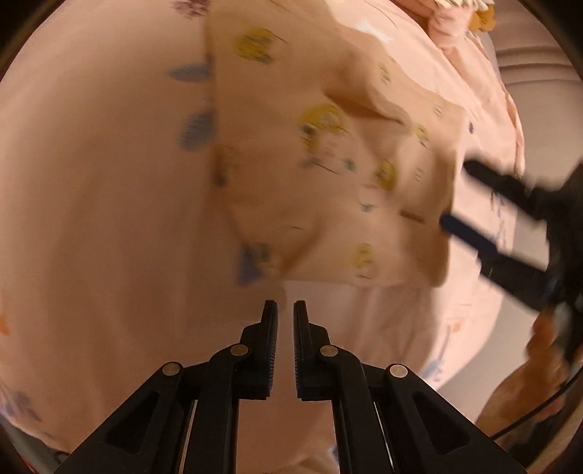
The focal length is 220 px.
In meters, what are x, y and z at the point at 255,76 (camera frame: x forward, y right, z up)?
(0.103, -0.020, 0.100)

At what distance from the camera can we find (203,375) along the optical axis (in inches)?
2.52

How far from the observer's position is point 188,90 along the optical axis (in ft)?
0.288

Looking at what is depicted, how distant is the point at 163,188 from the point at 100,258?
0.047 metres

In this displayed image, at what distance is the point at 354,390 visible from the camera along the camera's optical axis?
55 mm

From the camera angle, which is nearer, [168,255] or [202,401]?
[202,401]

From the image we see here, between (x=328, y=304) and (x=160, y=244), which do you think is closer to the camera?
(x=160, y=244)

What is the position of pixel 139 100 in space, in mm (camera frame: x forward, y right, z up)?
(77, -79, 75)

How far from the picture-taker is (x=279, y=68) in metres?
0.107

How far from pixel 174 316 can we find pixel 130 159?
0.080m

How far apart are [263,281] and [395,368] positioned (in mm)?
79

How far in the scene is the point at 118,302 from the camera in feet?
0.268

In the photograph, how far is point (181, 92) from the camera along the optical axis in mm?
86

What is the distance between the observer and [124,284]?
0.083 meters

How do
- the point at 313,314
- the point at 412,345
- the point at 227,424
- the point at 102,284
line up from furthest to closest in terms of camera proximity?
the point at 412,345
the point at 313,314
the point at 102,284
the point at 227,424

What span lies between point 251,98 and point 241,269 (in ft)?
0.313

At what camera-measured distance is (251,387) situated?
63mm
